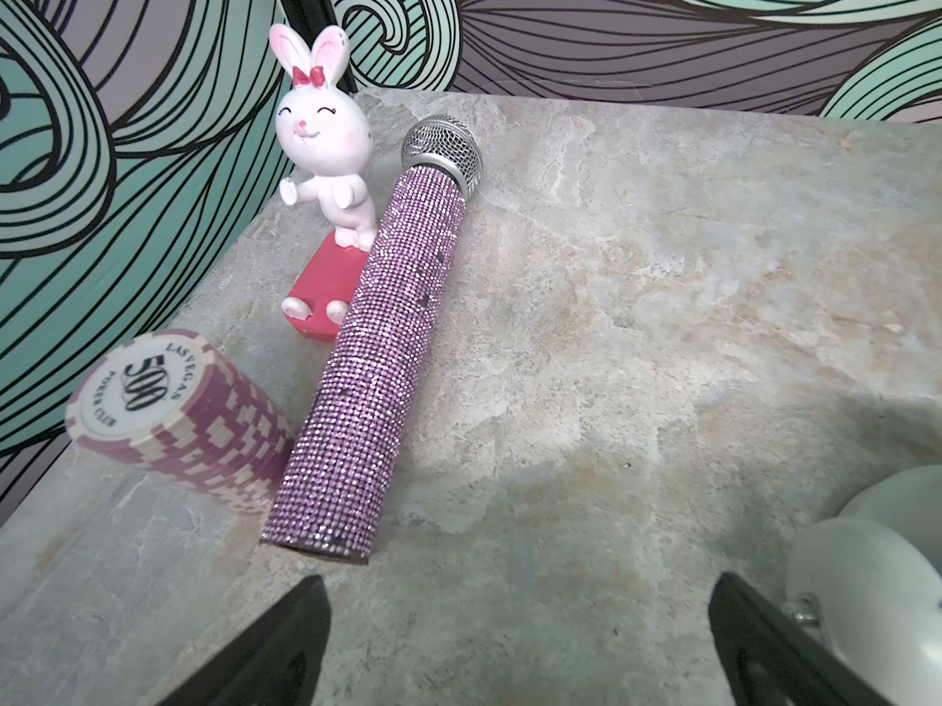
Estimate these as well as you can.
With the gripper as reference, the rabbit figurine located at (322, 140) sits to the left.
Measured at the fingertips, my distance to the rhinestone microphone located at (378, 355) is 11 cm.
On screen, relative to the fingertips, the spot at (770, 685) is lower.
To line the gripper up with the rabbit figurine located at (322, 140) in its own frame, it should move 9 cm to the left and 9 cm up.
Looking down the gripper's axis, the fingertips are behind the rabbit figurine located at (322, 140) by 15 cm.
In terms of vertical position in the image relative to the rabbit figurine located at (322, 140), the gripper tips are further down.
